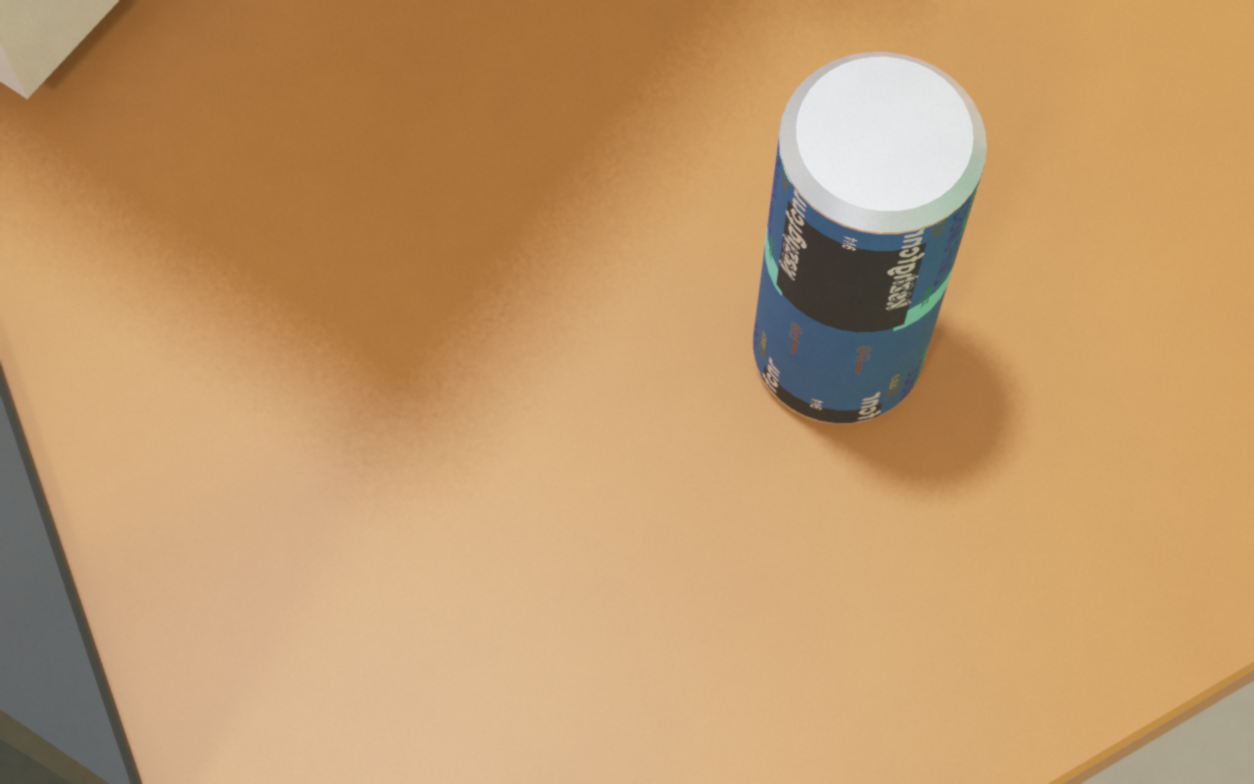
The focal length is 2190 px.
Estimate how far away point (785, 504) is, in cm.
65.9
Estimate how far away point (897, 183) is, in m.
0.551
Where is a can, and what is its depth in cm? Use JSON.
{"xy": [863, 232], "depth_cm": 55.1}
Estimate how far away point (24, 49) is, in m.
0.678
